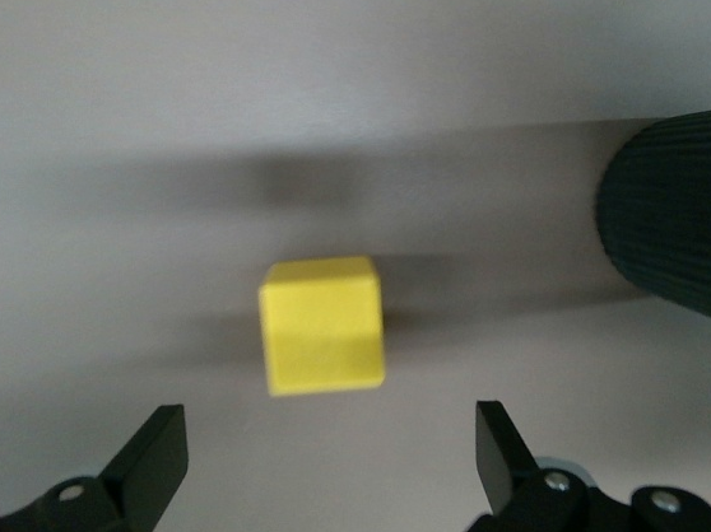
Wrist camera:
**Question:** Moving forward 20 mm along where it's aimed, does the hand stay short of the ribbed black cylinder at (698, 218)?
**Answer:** Yes.

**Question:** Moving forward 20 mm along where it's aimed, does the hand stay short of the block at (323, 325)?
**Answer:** Yes.

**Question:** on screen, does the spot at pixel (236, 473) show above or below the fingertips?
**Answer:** Below.

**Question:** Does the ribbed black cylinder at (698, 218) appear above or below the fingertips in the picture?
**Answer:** Above.

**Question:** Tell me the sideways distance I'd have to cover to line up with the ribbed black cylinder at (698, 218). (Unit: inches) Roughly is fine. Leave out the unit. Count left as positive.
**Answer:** -6

